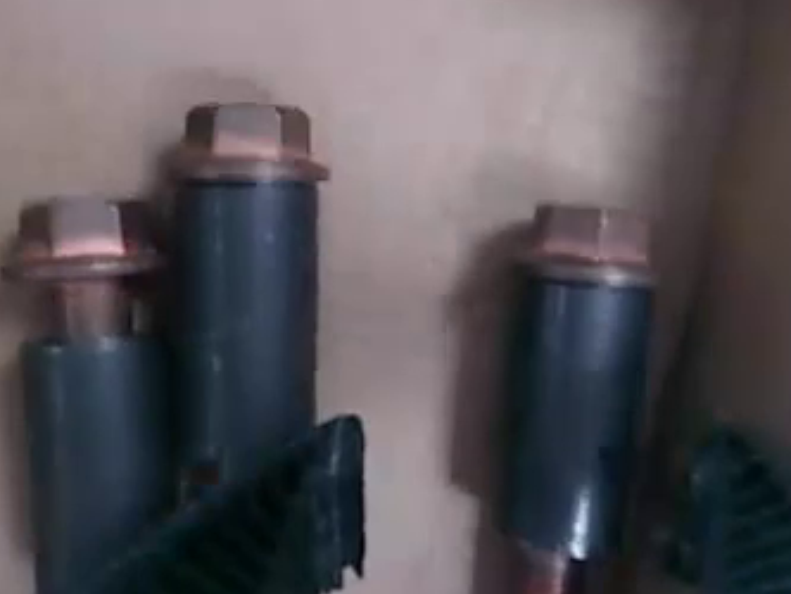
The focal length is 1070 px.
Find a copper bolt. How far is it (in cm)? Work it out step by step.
Pixel: (84, 248)
Edges: (3, 268), (155, 268)
Size in the image = 155 - 3 = 152 px
Physical size ≈ 1.8 cm
Depth = focal length · physical size / size in the image = 1070 · 1.8 / 152 = 12.7 cm
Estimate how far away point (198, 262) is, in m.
0.135
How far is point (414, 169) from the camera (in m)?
0.152
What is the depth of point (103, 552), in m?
0.136
